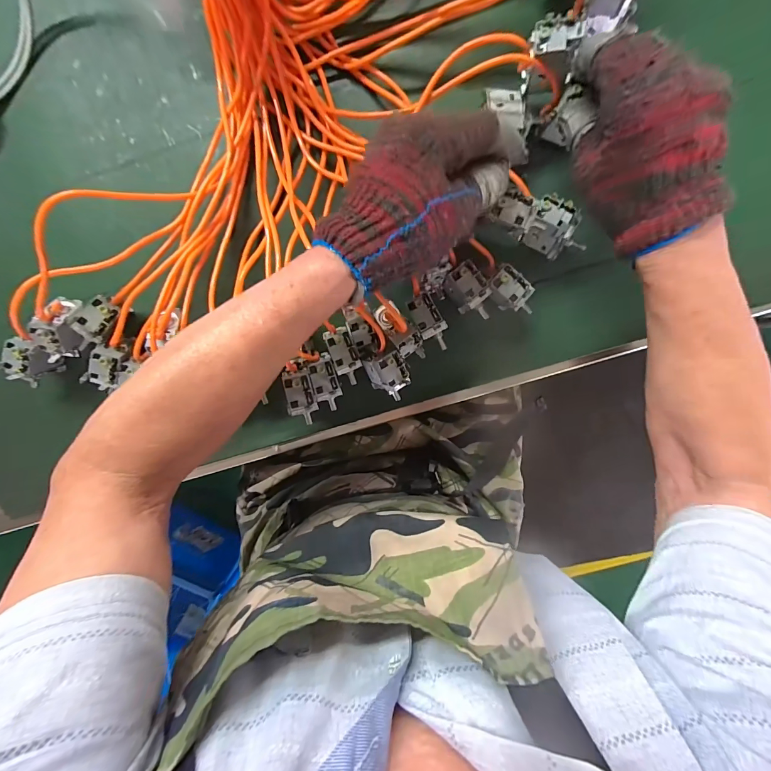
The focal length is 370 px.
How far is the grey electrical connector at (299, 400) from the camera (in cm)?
33.7
